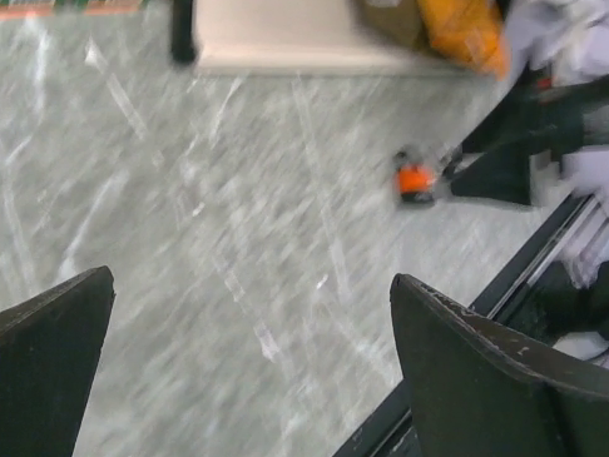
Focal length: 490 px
| nearer the camera, the point at (186,64) or the point at (70,299) | point at (70,299) |
| nearer the camera, the point at (450,369) or the point at (182,402) | point at (450,369) |
| nearer the camera, the point at (483,83) or the point at (15,143) | point at (15,143) |
